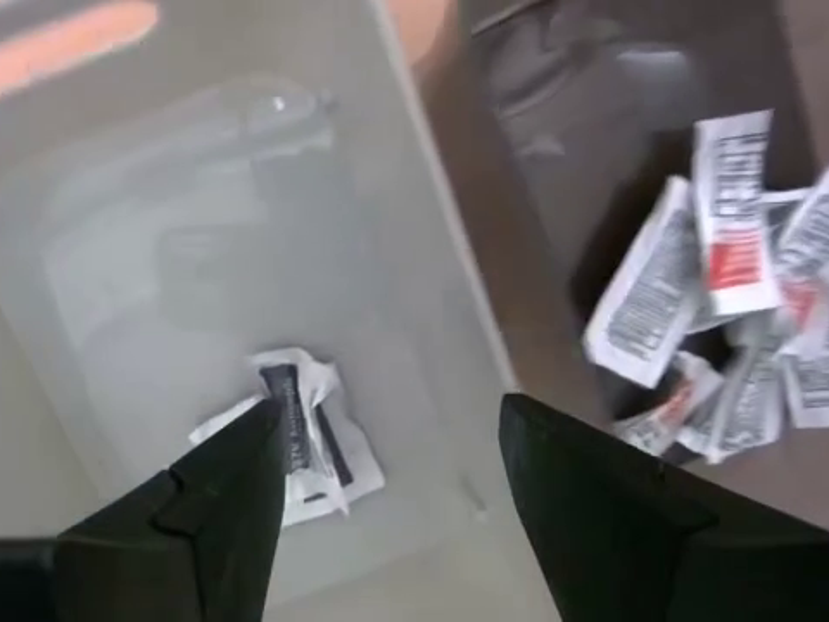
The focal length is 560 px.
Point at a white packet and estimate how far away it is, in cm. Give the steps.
Pixel: (646, 310)
Opposite edges: (613, 370), (693, 221)
Size in the image = sqrt((693 - 613)^2 + (370 - 221)^2) = 169 px
Physical size ≈ 5.3 cm
Distance from the camera = focal length * physical size / size in the image = 560 * 5.3 / 169 = 17.6 cm
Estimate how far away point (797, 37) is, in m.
0.182
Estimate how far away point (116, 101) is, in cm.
17.0
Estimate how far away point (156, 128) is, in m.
0.172
